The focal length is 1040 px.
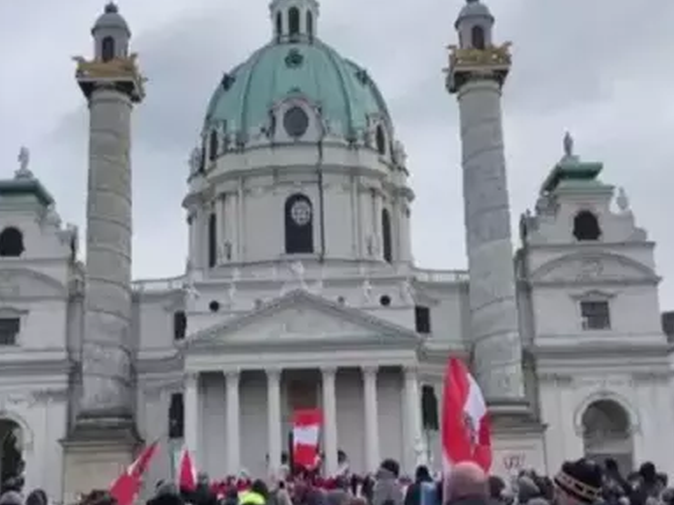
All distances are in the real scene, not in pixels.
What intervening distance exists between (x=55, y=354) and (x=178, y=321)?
6.97m

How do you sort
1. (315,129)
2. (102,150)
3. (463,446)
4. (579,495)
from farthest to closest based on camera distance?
(315,129) > (102,150) > (463,446) > (579,495)

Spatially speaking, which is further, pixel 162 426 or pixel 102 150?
pixel 162 426

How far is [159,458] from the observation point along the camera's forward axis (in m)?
52.0

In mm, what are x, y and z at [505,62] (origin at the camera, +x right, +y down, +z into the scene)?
(6189, -6967, 38441)

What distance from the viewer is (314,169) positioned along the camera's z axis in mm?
61224

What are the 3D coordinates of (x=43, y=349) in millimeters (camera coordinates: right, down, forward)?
(-14773, 4861, 51655)

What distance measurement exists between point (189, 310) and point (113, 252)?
1459 centimetres

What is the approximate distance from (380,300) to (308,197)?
9.77 meters

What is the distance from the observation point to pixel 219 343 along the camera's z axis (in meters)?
49.6

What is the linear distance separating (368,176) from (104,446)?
30379 mm

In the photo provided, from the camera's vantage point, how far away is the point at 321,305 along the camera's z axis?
50074 mm

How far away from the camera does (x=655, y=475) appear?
50.7 ft

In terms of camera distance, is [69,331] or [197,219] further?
[197,219]

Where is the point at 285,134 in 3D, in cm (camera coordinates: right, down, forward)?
(-306, -704, 6208)

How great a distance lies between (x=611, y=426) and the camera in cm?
5396

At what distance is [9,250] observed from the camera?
54.0 m

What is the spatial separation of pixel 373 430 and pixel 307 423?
27.4 meters

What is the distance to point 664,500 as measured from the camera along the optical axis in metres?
11.0

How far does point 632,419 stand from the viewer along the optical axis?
51675mm

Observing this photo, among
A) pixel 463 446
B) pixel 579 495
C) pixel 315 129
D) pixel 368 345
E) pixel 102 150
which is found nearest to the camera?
pixel 579 495

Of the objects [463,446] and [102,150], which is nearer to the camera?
[463,446]

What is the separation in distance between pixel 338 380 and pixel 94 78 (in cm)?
2011
